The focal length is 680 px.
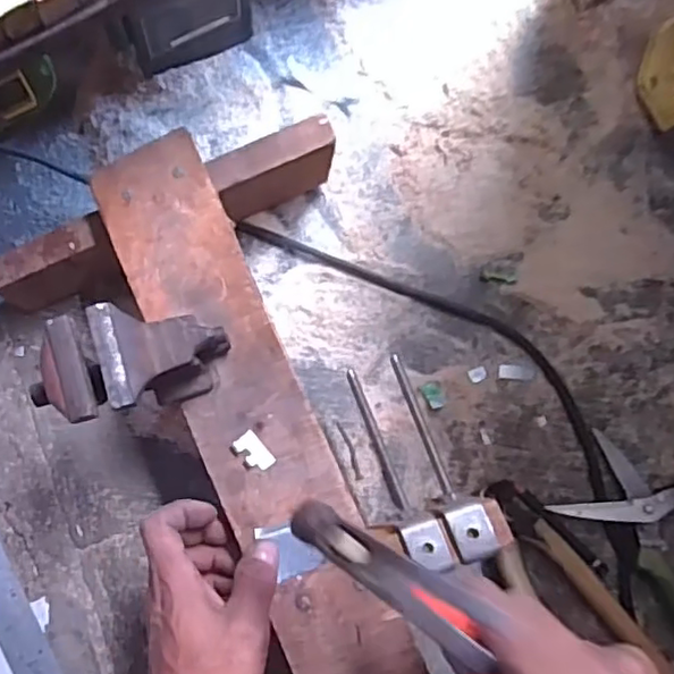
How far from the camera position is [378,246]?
598 mm

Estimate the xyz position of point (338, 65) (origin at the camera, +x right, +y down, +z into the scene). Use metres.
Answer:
(-0.011, -0.227, 0.624)

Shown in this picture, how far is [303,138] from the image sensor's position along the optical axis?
0.517m

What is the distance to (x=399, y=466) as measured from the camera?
562 millimetres

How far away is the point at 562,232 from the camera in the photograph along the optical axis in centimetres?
61.1

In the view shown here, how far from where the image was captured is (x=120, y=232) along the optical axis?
46.2cm

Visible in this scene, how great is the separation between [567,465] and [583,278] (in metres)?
0.146

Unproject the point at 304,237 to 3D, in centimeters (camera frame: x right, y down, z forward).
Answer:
(-3.7, -8.1, 59.4)

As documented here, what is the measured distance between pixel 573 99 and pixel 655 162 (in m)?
0.080

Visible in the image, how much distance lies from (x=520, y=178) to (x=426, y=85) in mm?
109

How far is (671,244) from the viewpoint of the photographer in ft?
2.029

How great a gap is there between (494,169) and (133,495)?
39.4 cm

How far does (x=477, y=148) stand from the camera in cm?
61.5

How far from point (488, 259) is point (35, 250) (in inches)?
14.05

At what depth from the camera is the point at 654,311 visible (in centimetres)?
60.5

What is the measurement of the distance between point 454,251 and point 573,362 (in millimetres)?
125

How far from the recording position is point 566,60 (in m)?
0.638

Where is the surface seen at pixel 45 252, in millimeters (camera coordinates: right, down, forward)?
(-222, -64, 486)
